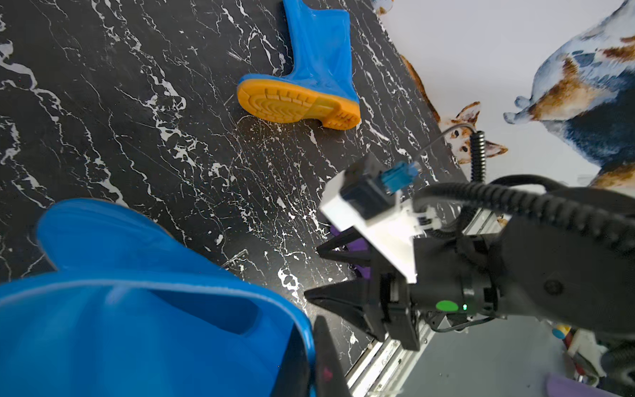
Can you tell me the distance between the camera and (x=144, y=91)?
1.129ft

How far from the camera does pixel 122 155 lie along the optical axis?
1.040 ft

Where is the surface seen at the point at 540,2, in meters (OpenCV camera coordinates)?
(0.428, -0.353, 0.464)

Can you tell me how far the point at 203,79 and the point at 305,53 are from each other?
0.634 feet

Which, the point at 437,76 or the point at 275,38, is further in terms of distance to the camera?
the point at 437,76

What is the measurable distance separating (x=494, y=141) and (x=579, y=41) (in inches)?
8.71

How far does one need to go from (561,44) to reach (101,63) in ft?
2.617

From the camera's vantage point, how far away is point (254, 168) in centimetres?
40.0

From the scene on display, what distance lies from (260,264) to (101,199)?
223 mm

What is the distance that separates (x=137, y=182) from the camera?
0.319m

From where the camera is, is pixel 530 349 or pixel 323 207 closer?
pixel 323 207

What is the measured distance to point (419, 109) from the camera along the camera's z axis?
643mm

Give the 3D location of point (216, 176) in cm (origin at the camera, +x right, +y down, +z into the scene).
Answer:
(-15.9, -3.2, 36.9)

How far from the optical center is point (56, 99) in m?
0.295

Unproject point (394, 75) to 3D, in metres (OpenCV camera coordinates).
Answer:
(0.201, -0.302, 0.624)

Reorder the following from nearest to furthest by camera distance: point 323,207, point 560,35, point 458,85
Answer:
point 323,207, point 560,35, point 458,85

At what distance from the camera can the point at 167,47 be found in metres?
0.372

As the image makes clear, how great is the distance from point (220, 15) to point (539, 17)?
0.615 metres

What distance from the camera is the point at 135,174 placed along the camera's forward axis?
0.320 m

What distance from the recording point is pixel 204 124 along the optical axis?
37.5 centimetres

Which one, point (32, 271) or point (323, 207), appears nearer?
point (323, 207)

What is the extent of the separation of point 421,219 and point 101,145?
0.395m

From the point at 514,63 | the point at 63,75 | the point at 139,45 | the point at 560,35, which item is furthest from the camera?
the point at 514,63
